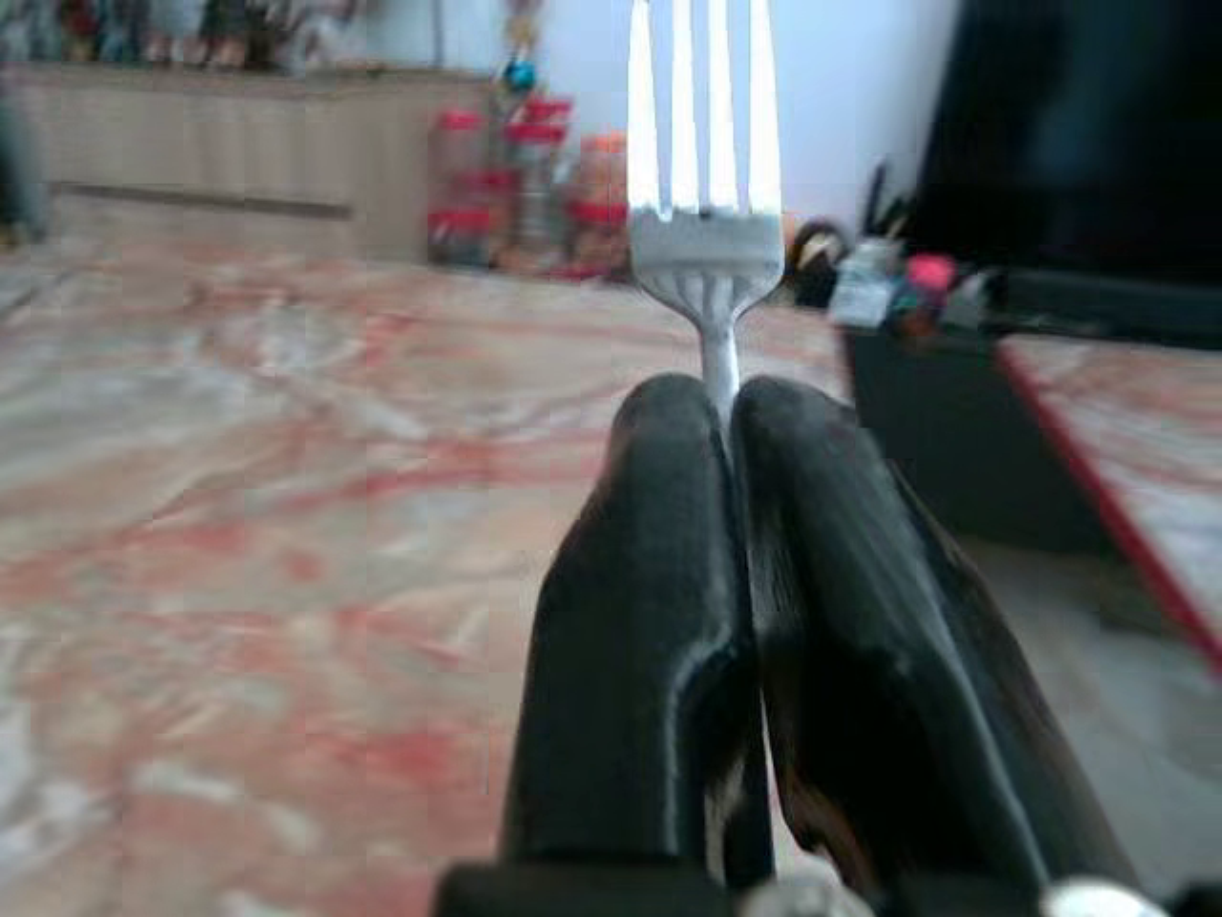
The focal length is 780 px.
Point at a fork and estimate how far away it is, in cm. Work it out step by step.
Position in the image: (711, 258)
Edge pixels: (630, 217), (779, 210)
Size in pixels = √((779 − 630)² + (217 − 210)²) = 149 px
Real size ≈ 2.3 cm
Depth = focal length × real size ÷ size in pixels = 780 × 2.3 ÷ 149 = 12.0 cm
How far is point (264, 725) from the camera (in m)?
0.261
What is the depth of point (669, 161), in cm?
12.1
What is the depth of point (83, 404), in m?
0.486
